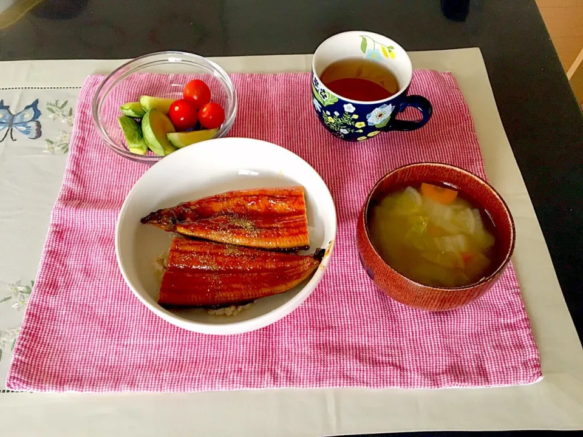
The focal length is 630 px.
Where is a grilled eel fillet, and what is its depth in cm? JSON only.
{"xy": [242, 218], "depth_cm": 51.0}
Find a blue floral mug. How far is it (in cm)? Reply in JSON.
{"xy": [361, 111], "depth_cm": 51.7}
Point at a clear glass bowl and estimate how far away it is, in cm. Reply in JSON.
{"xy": [157, 87], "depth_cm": 61.7}
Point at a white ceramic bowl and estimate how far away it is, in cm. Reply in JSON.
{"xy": [208, 181], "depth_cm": 53.8}
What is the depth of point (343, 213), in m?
0.54
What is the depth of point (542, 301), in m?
0.50
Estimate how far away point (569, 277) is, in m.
0.52
